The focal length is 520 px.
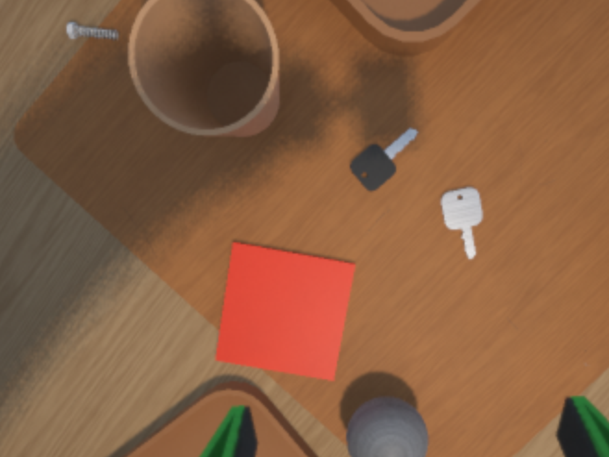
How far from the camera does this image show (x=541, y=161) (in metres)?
0.374

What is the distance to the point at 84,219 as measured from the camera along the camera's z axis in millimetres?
398

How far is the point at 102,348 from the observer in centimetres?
40.3

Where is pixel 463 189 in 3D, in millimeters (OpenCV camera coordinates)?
(116, -27, 375)

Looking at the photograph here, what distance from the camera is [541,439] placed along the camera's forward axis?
1.262 ft

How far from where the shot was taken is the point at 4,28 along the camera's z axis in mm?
394

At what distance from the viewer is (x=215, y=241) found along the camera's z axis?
39.2 centimetres

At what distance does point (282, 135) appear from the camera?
0.385 meters

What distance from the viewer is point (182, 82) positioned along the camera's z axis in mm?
340
